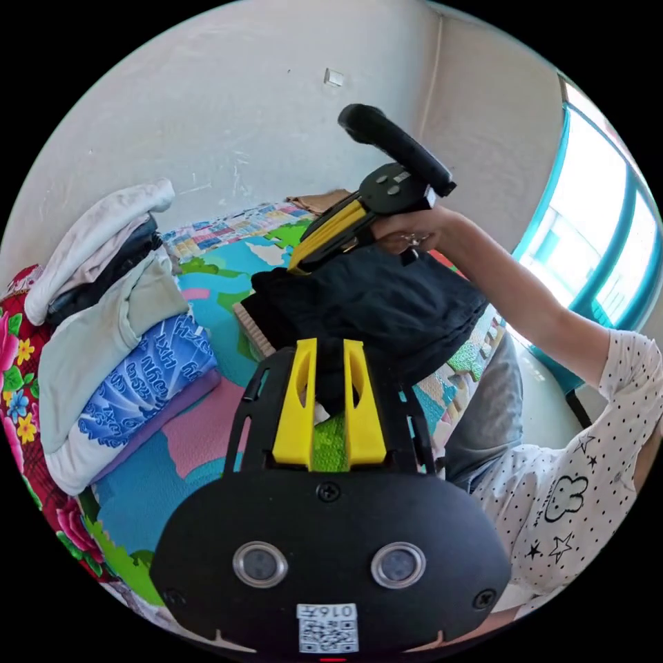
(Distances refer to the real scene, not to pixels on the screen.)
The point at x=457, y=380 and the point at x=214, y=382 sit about 46.8 centimeters from each other.
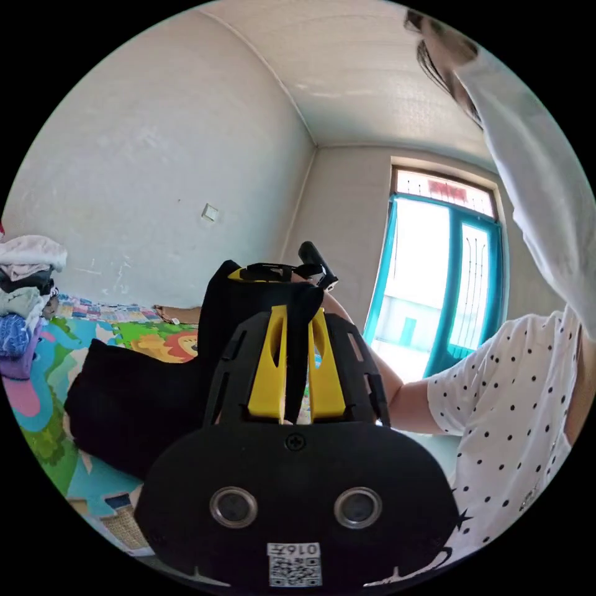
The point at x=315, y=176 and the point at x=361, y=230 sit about 119.9 centimeters from each other.
